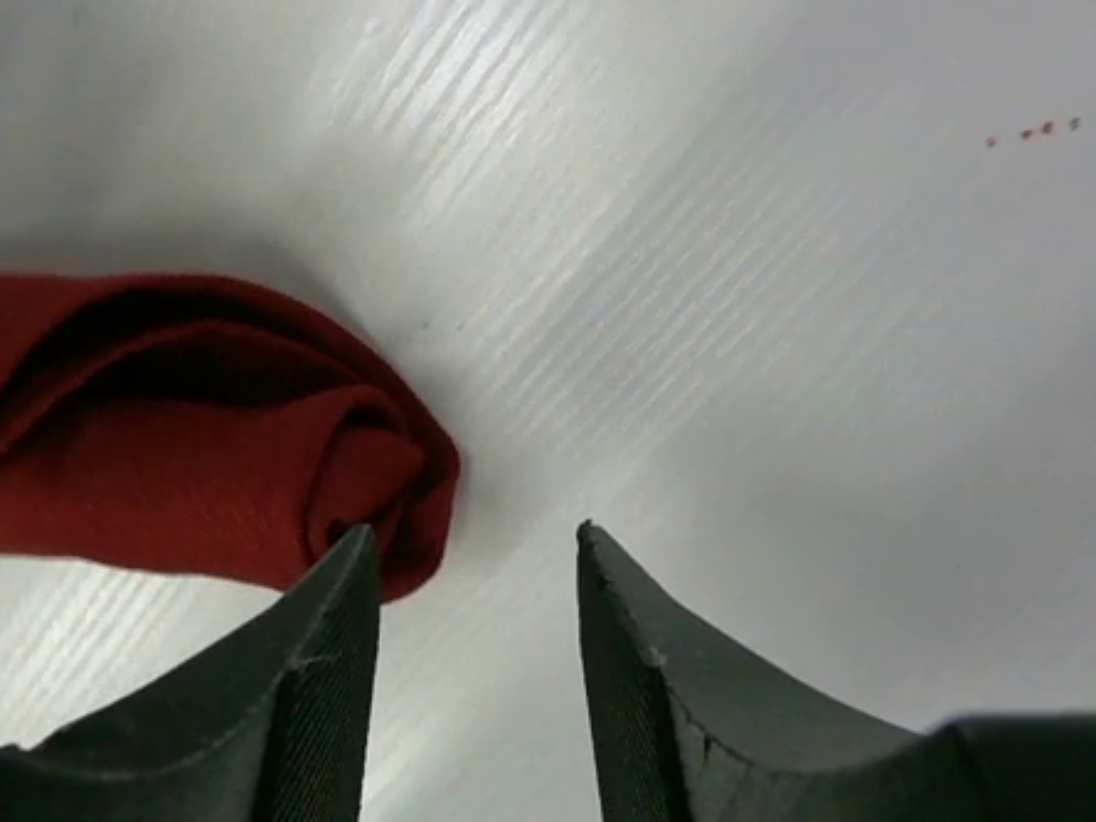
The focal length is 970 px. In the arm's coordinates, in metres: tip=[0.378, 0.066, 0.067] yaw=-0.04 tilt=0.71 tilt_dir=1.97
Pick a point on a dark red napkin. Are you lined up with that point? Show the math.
Dark red napkin: at (136, 422)
Going straight down, the gripper lands at: (571, 460)
Error right in the image ≈ -0.095 m
Error up in the image ≈ 0.005 m
Image right, in the arm's axes = (cos(yaw), sin(yaw)) = (cos(-0.04), sin(-0.04)) = (0.999, -0.040)
Image up, in the arm's axes = (-sin(yaw), cos(yaw)) = (0.040, 0.999)
Move = error right * image right + error up * image up = -0.095 * (0.999, -0.040) + 0.005 * (0.040, 0.999) = (-0.095, 0.009) m
Goal = tip + move = (0.378, 0.066) + (-0.095, 0.009) = (0.283, 0.075) m
Length of the move = sqrt((-0.095)^2 + 0.009^2) = 0.095 m
Lined up (within 0.02 m)? 0.095 >= 0.02, so no
